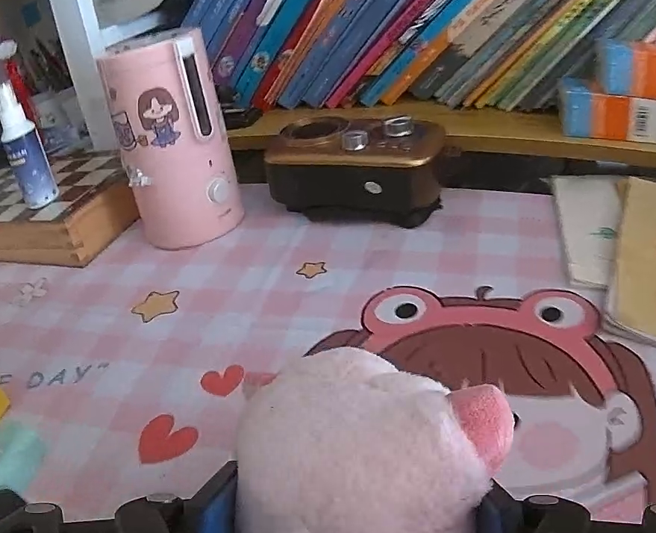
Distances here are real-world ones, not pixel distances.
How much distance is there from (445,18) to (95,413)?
1.374 ft

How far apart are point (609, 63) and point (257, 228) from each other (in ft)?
1.027

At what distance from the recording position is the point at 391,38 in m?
0.484

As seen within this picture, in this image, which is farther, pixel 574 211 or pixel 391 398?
pixel 574 211

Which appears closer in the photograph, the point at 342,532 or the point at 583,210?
the point at 342,532

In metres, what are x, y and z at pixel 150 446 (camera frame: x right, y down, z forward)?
(-0.092, 0.090, 0.265)

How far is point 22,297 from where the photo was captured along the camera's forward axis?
0.413m

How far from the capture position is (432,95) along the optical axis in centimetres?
51.0

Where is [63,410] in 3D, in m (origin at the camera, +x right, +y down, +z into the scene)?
(-0.157, 0.081, 0.295)

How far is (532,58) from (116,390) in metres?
0.424

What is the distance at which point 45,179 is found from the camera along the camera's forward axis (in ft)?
1.445

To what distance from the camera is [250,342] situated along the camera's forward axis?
1.056 feet

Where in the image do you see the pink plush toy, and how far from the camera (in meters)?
(370, 481), 0.104 meters

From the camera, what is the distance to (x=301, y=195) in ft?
1.390

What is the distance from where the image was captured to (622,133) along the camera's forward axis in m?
0.404

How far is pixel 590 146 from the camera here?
1.349 ft

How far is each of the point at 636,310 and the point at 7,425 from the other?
0.380 meters

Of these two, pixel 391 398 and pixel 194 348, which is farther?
pixel 194 348
